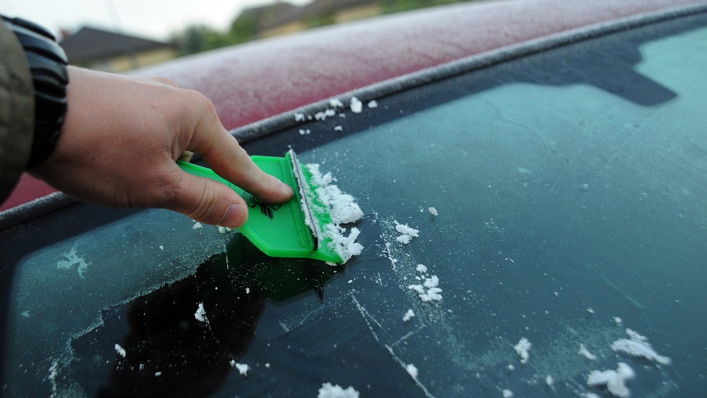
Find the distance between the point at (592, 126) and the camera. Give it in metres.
0.354 metres
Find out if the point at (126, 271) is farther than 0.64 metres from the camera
nope
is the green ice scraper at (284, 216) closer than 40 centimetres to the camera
yep
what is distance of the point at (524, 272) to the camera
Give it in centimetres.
25.1 centimetres
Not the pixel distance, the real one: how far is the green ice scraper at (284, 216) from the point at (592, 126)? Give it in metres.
0.234 metres
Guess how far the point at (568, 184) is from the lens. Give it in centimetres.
30.2 centimetres
